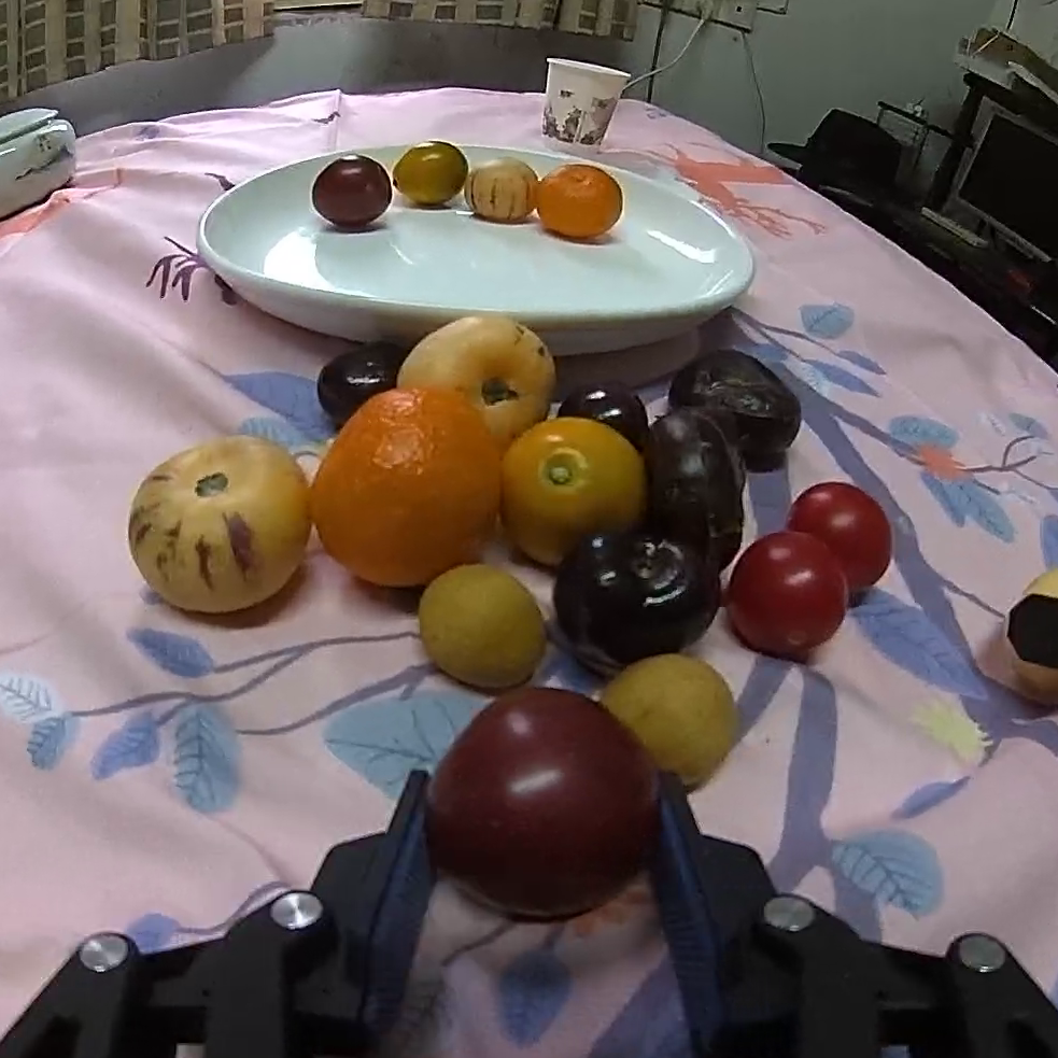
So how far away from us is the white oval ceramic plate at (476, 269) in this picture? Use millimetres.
269

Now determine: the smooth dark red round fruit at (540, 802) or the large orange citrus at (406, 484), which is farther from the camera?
large orange citrus

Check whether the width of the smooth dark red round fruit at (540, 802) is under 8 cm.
Yep

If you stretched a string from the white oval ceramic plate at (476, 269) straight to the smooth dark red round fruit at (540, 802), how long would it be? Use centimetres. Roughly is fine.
25

